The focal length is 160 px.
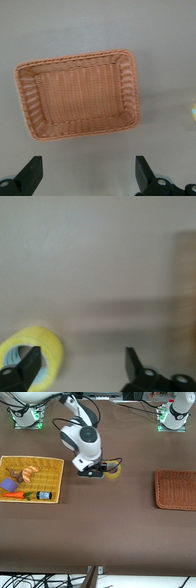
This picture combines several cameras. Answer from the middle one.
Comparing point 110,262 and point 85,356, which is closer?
point 110,262

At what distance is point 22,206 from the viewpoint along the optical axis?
0.923 ft

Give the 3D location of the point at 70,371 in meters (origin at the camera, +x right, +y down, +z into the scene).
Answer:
(-0.058, 0.161, 0.324)

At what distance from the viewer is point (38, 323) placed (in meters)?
0.312

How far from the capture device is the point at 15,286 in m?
0.303

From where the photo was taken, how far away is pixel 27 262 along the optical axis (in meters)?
0.295

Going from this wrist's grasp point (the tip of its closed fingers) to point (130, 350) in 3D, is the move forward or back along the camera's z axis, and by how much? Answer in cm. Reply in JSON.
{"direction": "back", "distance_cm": 2.3}

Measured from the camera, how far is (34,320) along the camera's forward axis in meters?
0.311

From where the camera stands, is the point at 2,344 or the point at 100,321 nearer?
the point at 2,344

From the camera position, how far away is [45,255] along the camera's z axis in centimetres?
29.3

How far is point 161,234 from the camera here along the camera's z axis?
0.280 meters

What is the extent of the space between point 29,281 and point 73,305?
0.316 feet

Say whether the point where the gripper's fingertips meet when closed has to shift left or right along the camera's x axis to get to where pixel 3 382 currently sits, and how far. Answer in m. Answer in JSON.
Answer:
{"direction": "left", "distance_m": 0.045}

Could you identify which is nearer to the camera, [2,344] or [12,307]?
[2,344]

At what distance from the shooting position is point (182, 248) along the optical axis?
28.0 centimetres

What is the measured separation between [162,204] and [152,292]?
0.154 meters

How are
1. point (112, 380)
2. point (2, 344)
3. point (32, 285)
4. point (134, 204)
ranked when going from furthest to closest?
point (112, 380)
point (32, 285)
point (134, 204)
point (2, 344)

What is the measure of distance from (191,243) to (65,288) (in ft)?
0.781

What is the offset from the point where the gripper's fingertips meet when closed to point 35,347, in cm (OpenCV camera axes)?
(-4.4, -1.1, -1.9)

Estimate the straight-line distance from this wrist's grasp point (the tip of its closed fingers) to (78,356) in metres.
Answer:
0.171

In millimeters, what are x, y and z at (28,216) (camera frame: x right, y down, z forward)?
(-127, -141, 284)

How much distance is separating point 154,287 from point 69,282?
0.160 m

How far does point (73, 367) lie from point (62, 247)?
239 mm

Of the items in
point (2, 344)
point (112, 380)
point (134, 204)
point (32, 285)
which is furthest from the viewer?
point (112, 380)

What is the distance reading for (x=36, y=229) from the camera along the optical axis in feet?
0.940

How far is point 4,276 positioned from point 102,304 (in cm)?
19.7

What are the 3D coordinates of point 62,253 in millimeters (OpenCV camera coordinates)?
(-66, -75, 291)
